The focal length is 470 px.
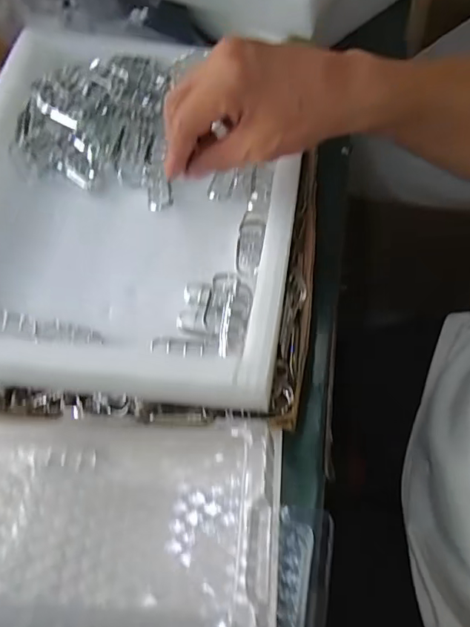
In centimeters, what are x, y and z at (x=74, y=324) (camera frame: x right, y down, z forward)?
(-11.7, 1.4, 37.2)

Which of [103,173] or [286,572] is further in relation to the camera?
[103,173]

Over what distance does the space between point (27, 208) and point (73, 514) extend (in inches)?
10.25

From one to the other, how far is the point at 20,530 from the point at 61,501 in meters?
0.028

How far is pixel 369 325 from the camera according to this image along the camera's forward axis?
3.022ft

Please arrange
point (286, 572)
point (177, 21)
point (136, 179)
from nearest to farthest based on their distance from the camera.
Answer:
point (286, 572) < point (136, 179) < point (177, 21)

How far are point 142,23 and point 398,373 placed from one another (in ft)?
2.304

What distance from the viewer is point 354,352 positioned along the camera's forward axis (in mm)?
935

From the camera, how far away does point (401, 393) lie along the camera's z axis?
2.971ft

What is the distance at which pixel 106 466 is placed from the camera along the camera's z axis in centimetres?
31.2

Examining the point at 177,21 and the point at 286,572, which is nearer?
the point at 286,572

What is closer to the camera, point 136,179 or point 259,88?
point 259,88

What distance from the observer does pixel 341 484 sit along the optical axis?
0.847m

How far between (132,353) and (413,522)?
31.5 cm

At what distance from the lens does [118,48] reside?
512 millimetres

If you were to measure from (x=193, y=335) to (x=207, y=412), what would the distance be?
0.059 metres

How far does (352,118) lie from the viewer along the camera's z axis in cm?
33.5

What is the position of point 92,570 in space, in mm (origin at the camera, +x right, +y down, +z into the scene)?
(-84, 157, 276)

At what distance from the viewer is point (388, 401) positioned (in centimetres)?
90.6

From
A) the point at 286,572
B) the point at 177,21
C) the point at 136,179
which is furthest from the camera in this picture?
the point at 177,21

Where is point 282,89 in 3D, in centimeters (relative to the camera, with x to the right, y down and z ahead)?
(3.3, -13.9, 32.0)

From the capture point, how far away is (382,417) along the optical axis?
89.9 cm

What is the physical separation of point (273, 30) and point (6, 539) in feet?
1.727
